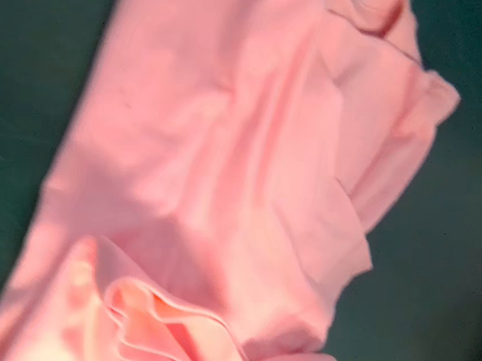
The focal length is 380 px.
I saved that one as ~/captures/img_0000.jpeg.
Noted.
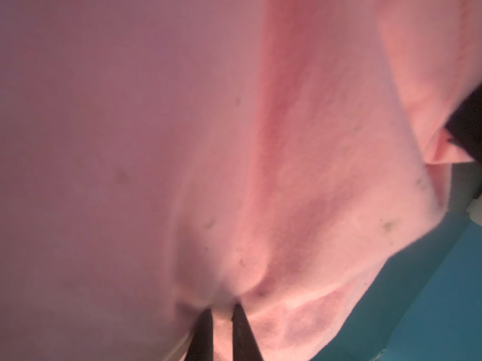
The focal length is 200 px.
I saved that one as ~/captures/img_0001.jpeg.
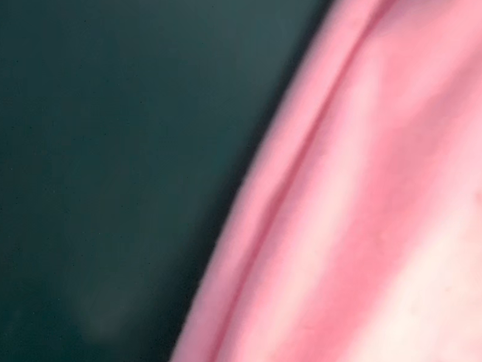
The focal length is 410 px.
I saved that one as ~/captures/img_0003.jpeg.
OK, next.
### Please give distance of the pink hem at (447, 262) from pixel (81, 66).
Around 9.7 centimetres

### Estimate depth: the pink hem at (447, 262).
Around 11.2 centimetres

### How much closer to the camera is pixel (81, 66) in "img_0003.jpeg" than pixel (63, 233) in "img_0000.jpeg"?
8.8 centimetres

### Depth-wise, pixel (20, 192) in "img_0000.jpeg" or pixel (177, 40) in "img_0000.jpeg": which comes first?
Pixel (20, 192) in "img_0000.jpeg"

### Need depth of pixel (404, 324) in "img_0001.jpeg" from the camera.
Around 50.9 centimetres

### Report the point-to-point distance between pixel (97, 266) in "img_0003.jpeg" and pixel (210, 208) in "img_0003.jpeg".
Around 2.8 centimetres

